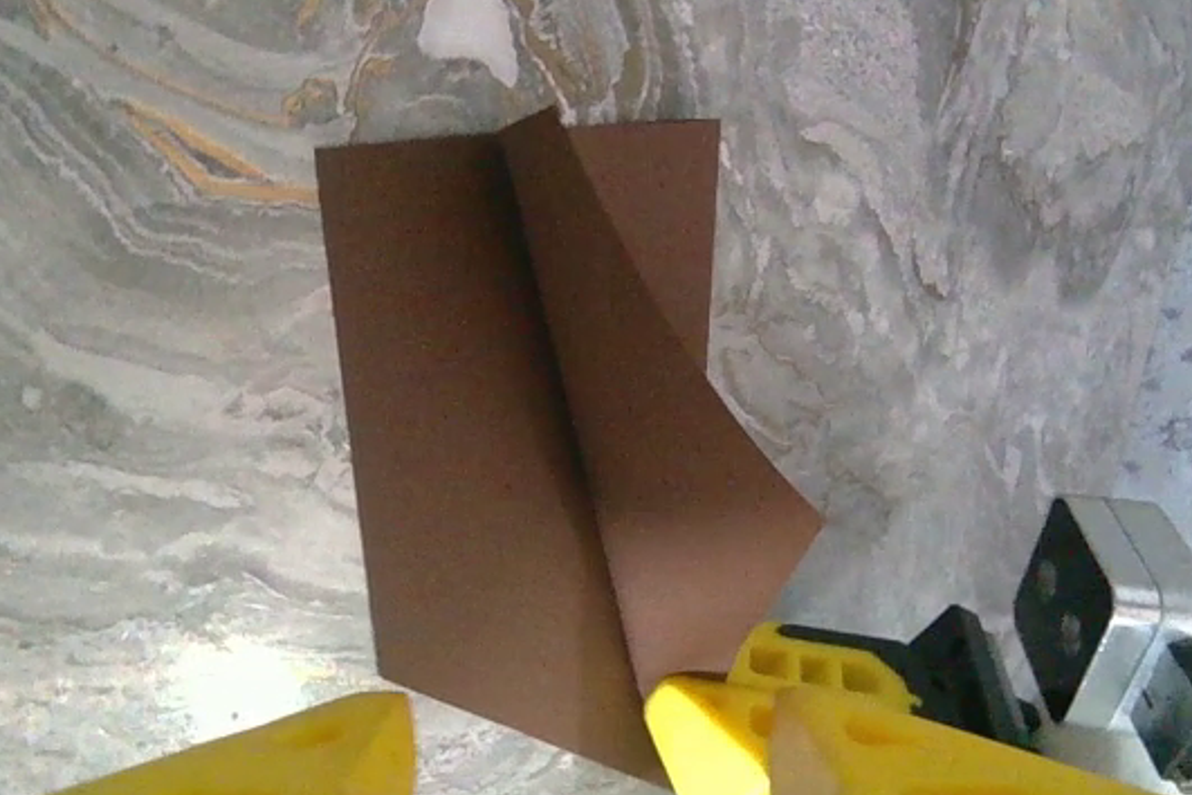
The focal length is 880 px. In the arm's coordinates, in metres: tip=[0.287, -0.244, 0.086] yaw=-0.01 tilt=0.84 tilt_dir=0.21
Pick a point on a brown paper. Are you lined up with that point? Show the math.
Brown paper: pixel (582, 535)
Spot straight below the gripper: (256, 542)
Gap right in the image ≈ 0.074 m
Gap up in the image ≈ -0.022 m
Image right, in the arm's axes = (cos(yaw), sin(yaw)) = (cos(-0.01), sin(-0.01)) = (1.000, -0.010)
Image up, in the arm's axes = (-sin(yaw), cos(yaw)) = (0.010, 1.000)
Move = gap right × image right + gap up × image up = 0.074 × (1.000, -0.010) + (-0.022) × (0.010, 1.000) = (0.074, -0.023) m
Goal = tip + move = (0.287, -0.244) + (0.074, -0.023) = (0.361, -0.267) m
Length of the move = √(0.074² + (-0.023)²) = 0.077 m
Lined up (within 0.02 m)? 0.077 ≥ 0.02, so no
